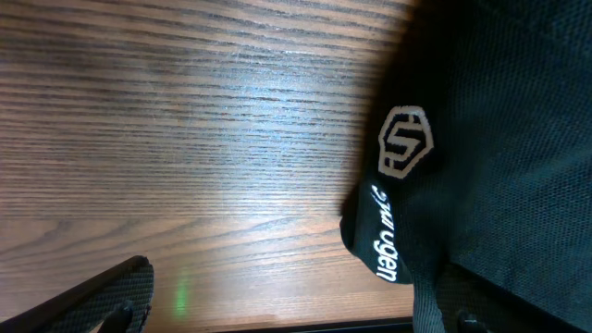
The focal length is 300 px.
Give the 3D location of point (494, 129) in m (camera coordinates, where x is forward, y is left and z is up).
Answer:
(0.082, -0.054, 0.011)

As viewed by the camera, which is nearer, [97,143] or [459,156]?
[459,156]

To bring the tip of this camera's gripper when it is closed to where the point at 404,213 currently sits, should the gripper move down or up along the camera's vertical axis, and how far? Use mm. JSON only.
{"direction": "up", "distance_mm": 18}

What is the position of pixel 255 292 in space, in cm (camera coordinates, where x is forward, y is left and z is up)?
(23.7, 3.3, -9.9)

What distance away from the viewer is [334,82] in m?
0.105

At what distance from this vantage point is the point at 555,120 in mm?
76

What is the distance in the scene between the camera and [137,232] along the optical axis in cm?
15.9

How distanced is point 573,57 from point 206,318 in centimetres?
29.7

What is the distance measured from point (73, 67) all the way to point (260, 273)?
165mm

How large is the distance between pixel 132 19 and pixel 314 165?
0.084m

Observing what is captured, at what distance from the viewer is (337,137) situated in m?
0.124

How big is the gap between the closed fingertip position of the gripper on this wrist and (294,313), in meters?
0.215

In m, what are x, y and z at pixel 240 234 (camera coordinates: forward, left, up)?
(0.170, 0.032, -0.038)

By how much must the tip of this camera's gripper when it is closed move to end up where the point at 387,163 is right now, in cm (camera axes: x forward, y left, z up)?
(0.9, -3.2, 3.5)

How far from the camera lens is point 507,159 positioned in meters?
0.086

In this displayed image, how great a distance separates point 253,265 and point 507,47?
17.9 cm

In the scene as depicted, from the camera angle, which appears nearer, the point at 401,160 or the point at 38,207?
the point at 401,160

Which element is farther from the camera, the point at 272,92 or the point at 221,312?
the point at 221,312

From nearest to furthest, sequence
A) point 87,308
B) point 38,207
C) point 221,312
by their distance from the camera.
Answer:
point 87,308 → point 38,207 → point 221,312

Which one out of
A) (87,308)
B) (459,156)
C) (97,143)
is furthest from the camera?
(97,143)

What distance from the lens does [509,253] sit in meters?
0.101

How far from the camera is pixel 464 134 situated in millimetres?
86

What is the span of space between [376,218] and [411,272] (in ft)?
0.077

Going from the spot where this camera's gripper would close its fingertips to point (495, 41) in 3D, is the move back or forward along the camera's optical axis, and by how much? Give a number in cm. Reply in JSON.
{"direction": "back", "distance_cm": 2.2}

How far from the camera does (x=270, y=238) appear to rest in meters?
0.177

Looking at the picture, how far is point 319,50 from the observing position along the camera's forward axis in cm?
9.5

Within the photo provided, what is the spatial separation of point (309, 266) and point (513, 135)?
160mm
